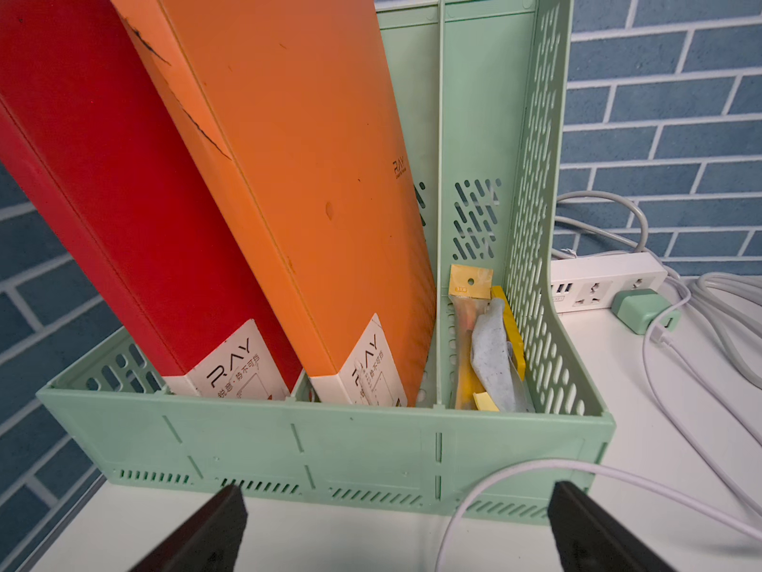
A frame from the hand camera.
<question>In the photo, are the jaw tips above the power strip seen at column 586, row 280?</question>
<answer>No.</answer>
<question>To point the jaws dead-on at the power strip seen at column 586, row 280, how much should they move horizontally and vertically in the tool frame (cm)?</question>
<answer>The gripper should go 20.3 centimeters to the right and 4.3 centimeters down.</answer>
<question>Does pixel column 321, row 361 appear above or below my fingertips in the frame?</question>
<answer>Pixel column 321, row 361 appears above the fingertips in the frame.</answer>
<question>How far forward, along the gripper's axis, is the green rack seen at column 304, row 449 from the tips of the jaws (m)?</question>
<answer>0.068 meters forward.</answer>
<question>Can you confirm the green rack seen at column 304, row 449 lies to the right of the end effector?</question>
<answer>No.</answer>
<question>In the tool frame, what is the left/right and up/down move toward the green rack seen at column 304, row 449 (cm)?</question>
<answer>Aligning the claw with the green rack seen at column 304, row 449 in the tool frame takes 5.4 centimeters to the left and 6.4 centimeters down.</answer>
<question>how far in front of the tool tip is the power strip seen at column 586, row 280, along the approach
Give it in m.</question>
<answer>About 0.253 meters, forward only.</answer>
